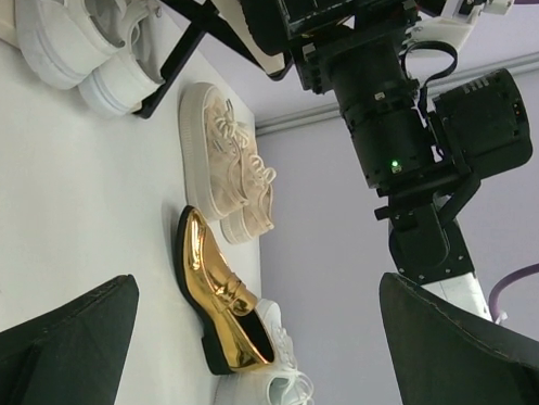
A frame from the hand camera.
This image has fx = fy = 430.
Q: distance left right from fingers to the chunky white sneaker @ 68,9?
A: 17.3 cm left
Q: remaining end effector advance to the chunky white sneaker @ 68,9?
A: roughly 31.8 cm
